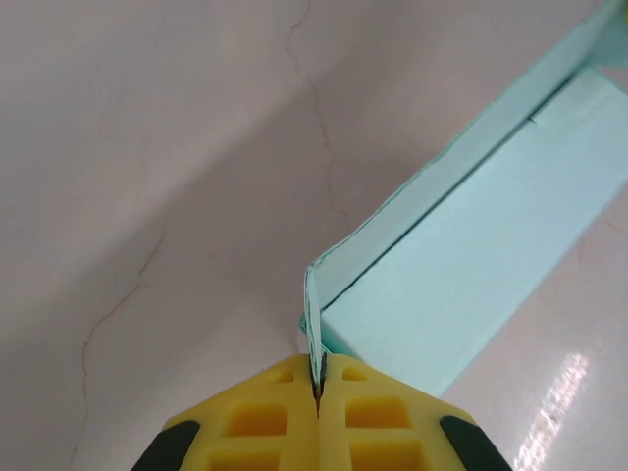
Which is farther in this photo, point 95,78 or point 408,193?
point 95,78

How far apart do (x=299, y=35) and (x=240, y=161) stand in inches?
4.64

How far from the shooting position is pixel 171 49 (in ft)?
0.90

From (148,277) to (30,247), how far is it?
2.69 inches

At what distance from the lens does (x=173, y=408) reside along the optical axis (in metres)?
0.19

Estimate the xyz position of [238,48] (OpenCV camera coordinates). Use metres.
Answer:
(-0.055, -0.135, 0.279)

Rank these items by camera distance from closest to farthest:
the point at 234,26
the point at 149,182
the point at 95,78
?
the point at 149,182, the point at 95,78, the point at 234,26

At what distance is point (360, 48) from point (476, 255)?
0.22 metres

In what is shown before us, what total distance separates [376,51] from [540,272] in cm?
22.3

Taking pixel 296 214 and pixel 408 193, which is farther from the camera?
pixel 296 214

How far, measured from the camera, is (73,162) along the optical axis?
0.23m

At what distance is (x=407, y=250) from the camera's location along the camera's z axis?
124mm

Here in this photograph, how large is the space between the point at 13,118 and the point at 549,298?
34.9 centimetres

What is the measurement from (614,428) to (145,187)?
0.962ft

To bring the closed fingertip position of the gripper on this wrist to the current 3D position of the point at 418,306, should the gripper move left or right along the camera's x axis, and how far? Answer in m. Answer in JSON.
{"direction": "right", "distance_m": 0.030}

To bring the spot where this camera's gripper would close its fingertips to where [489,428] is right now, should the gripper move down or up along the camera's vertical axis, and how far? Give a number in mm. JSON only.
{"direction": "down", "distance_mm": 65}

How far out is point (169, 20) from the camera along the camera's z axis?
0.930 ft

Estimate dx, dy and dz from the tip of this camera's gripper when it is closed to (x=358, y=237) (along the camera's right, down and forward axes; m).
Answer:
(0.011, -0.034, 0.018)

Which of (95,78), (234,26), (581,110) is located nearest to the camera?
(581,110)

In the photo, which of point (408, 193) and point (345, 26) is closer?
point (408, 193)

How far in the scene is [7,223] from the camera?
0.711ft

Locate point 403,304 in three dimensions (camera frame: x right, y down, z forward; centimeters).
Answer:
(2.7, 2.1, 11.8)

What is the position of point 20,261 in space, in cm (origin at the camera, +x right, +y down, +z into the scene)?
(-16.2, 1.5, 20.9)

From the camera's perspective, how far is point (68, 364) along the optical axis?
0.632ft

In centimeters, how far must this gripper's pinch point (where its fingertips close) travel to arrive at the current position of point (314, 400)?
2.4

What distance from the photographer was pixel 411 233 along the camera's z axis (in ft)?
0.41

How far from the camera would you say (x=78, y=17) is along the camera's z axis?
0.909 feet
